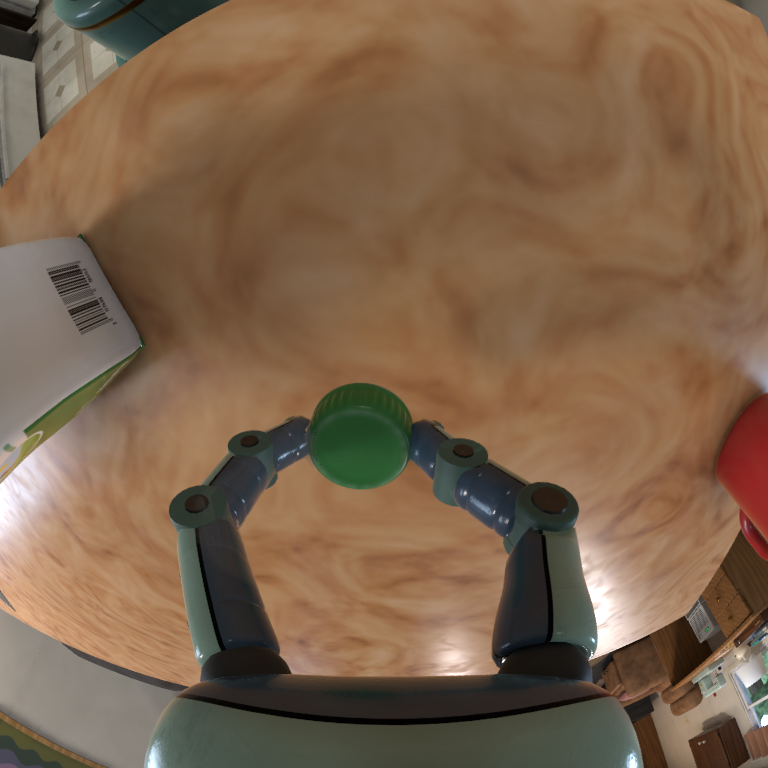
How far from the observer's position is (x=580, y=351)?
0.132 metres

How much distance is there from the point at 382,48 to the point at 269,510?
0.211 meters

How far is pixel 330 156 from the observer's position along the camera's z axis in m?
0.104

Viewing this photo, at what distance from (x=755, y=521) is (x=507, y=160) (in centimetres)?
24.6

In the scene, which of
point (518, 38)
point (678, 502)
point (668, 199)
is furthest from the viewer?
point (678, 502)

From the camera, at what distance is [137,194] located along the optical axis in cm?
10.5

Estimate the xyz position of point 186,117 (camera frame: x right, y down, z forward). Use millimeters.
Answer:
(-75, -102, 93)

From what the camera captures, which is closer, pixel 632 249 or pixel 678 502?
pixel 632 249

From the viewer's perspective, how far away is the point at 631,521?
17.8cm

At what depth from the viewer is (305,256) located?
0.119 metres

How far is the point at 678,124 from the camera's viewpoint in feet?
0.282

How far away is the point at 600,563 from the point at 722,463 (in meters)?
0.110

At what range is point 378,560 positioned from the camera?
7.29 inches

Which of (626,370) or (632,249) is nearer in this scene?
(632,249)

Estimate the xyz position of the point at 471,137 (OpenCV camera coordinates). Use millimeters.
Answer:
(30, -85, 100)

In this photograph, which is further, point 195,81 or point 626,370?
point 626,370

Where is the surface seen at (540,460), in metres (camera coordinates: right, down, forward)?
(0.075, 0.036, 0.155)

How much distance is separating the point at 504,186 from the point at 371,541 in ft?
0.581

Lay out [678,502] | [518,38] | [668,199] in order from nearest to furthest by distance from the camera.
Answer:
[518,38] → [668,199] → [678,502]

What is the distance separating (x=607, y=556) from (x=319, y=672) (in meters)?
0.295

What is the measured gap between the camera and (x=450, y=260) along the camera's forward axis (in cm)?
11.9

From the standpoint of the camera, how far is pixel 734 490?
0.139 meters

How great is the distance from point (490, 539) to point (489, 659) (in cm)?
20.3
